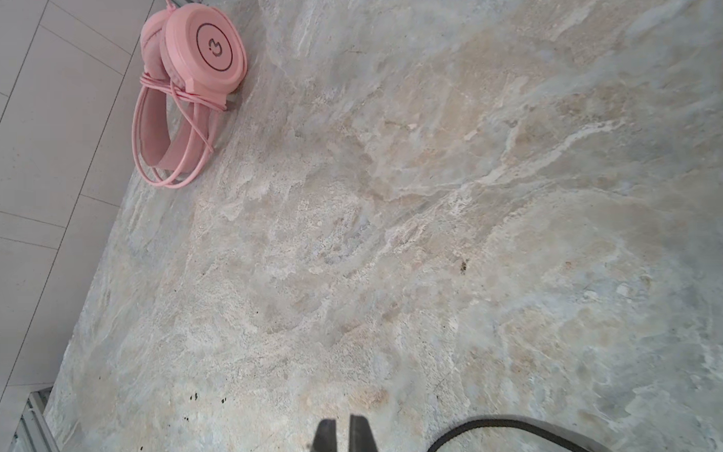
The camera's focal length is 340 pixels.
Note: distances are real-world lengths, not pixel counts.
measured distance the point at (386,151) to the point at (14,132): 58.9 cm.
nearer item, the point at (361,173) vs the point at (14,132): The point at (361,173).
the point at (386,151) distance from lens: 32.6 cm.
viewer distance to the point at (575,246): 23.1 cm.
measured depth of the point at (513,12): 29.7 cm.
which farther the point at (578,136) or the point at (644,433): The point at (578,136).
